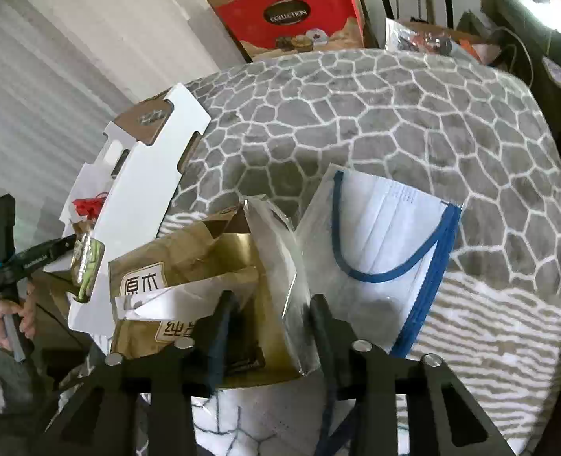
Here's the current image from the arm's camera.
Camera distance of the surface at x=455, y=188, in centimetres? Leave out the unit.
12.8
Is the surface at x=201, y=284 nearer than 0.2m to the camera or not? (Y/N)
Y
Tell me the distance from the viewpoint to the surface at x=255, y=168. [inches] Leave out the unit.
7.7
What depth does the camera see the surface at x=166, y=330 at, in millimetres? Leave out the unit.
105
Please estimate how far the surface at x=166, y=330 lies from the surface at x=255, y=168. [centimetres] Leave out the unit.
14.0
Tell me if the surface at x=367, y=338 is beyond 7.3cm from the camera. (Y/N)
Y
